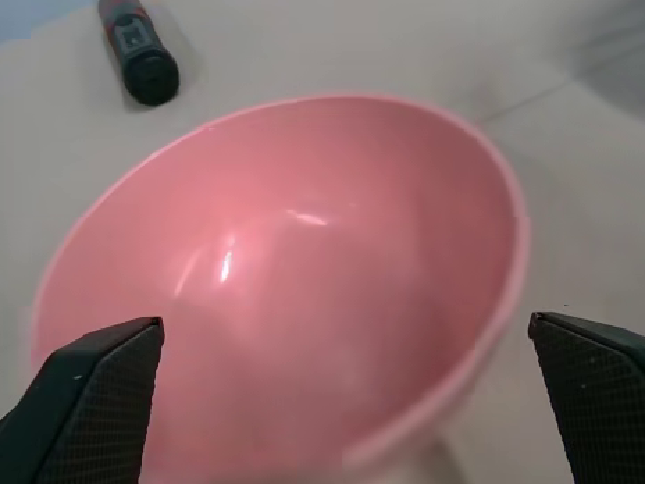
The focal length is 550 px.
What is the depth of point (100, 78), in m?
0.430
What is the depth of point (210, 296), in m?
0.213
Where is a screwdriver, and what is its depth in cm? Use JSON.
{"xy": [136, 52], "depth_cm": 35.7}
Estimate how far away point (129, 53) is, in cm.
35.9
